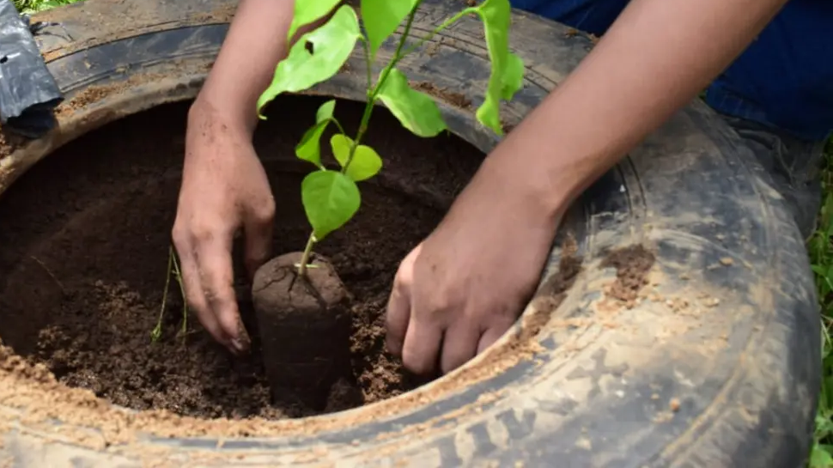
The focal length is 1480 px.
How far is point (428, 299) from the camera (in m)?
1.054
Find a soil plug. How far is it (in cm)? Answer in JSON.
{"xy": [302, 328], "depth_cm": 110.8}
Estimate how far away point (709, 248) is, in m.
0.999
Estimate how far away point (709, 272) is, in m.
0.982
